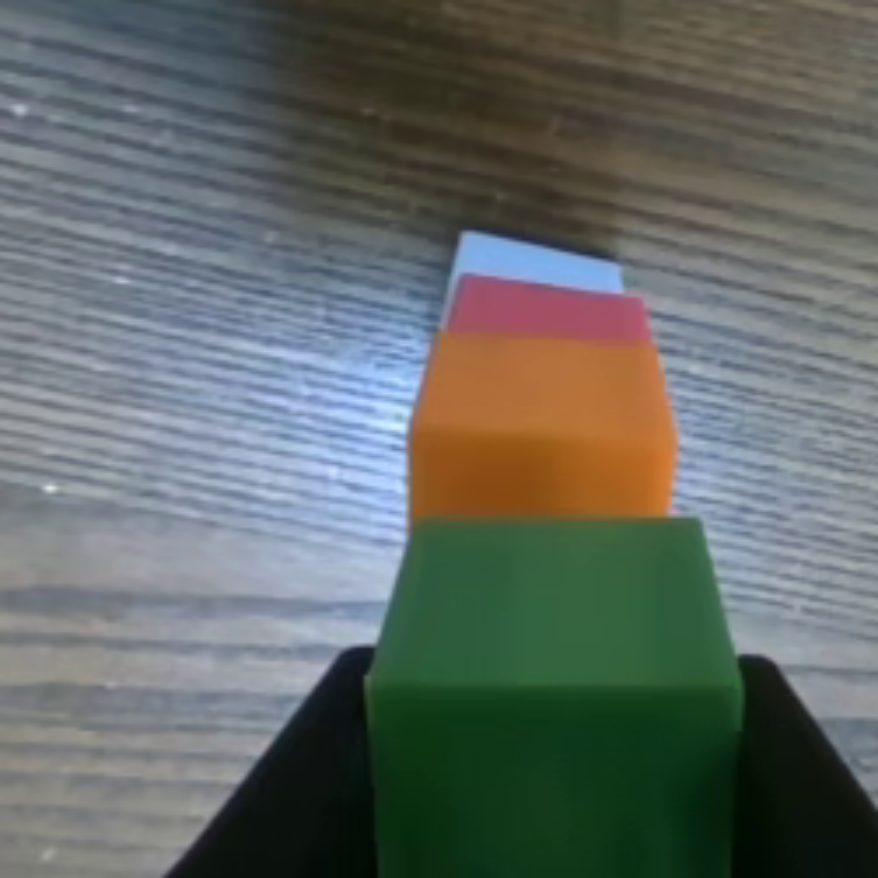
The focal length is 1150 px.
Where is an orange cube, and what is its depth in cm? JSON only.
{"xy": [543, 435], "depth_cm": 11.8}
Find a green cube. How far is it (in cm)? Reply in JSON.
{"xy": [554, 666], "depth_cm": 8.5}
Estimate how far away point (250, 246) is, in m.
0.181
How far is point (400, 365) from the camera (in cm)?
18.8
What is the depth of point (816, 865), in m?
0.070
